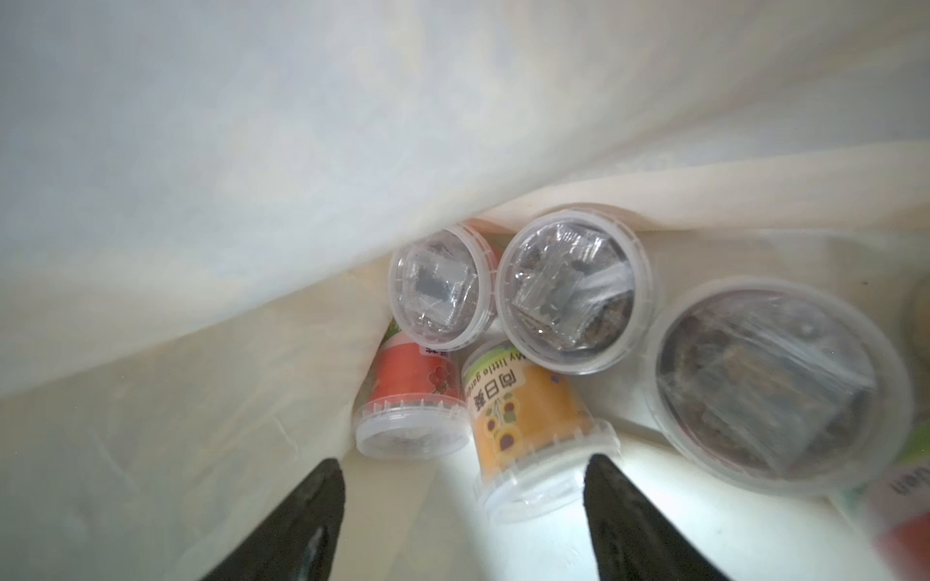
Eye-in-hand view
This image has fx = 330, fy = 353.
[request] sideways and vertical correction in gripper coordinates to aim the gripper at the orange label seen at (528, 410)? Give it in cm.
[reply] Move the gripper 2.8 cm to the right and 2.2 cm down.
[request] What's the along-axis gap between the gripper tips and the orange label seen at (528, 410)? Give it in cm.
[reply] About 4.5 cm, forward only.
